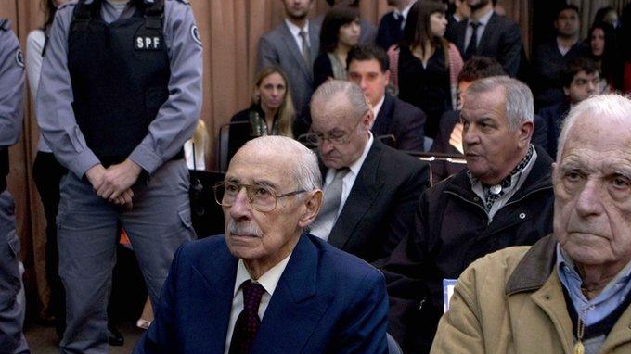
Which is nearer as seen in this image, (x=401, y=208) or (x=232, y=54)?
(x=401, y=208)

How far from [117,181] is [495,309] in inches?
63.6

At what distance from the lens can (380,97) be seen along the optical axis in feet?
14.7

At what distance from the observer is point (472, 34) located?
5.96m

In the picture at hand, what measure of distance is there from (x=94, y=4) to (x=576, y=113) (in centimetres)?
195

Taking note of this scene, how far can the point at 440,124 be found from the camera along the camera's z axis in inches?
173

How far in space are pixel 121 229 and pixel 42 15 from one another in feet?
5.47

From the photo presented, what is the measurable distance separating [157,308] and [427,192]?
1010mm

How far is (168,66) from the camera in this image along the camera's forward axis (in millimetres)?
3100

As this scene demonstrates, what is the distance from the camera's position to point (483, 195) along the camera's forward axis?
2.60 meters

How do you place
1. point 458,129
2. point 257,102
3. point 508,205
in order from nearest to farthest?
point 508,205 → point 458,129 → point 257,102

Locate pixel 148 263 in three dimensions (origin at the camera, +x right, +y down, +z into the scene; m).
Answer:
(-0.60, 0.31, 3.06)

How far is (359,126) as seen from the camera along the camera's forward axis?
307cm

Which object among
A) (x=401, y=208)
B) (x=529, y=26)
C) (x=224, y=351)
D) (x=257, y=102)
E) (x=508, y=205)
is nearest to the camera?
(x=224, y=351)

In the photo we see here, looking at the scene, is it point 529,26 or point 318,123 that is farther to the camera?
point 529,26

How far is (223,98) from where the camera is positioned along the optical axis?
5268mm

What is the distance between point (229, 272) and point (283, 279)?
14cm

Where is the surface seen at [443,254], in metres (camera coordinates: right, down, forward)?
(0.37, 0.22, 2.48)

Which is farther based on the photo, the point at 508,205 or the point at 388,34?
the point at 388,34

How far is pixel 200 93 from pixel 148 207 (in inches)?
18.1

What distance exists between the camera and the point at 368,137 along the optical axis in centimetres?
313

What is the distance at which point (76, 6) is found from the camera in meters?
3.08

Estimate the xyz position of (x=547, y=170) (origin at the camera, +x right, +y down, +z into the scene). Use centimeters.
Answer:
(69, -2, 257)
